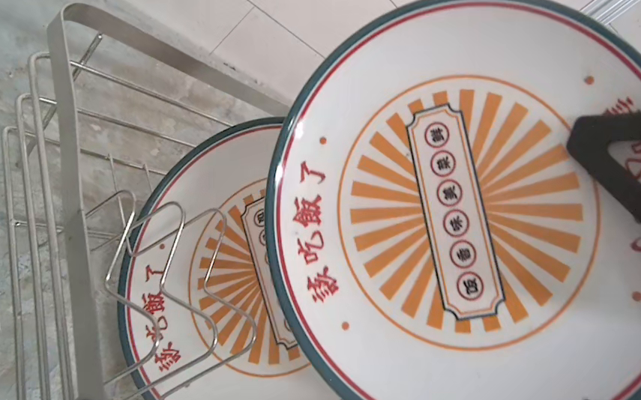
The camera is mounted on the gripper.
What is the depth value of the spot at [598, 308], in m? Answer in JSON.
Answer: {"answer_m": 0.226}
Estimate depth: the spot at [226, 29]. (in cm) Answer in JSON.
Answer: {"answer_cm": 61.9}
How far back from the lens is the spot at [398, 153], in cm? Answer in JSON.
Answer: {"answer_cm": 25.6}
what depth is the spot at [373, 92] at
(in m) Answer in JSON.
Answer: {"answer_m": 0.259}
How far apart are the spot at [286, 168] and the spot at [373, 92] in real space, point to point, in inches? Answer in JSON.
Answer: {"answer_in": 2.3}
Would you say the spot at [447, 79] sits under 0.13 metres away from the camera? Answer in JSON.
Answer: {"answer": false}
